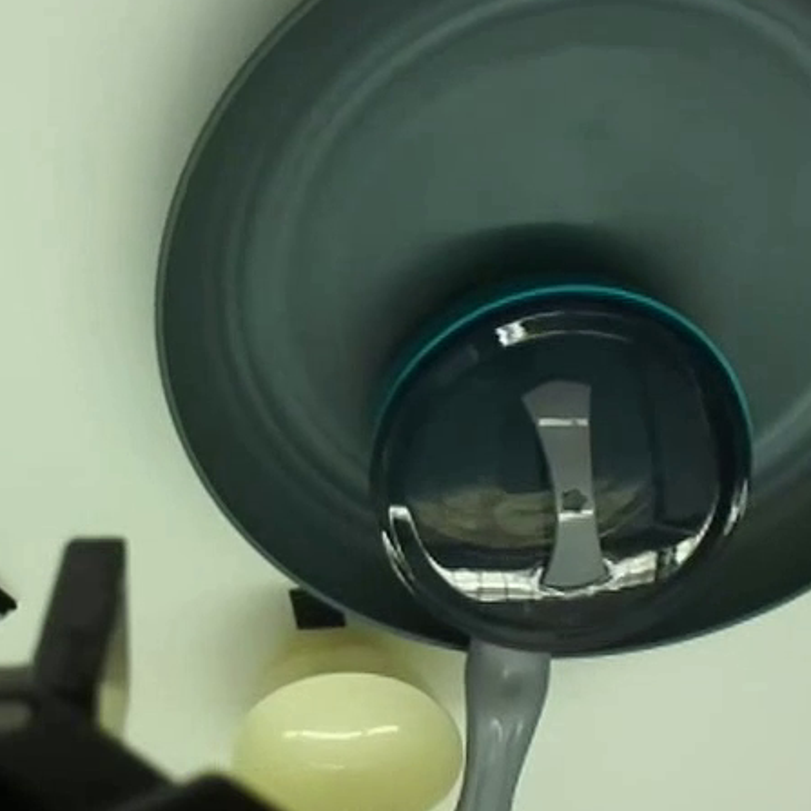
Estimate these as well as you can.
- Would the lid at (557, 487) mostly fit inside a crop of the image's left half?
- no
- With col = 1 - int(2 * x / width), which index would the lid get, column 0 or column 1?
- column 0
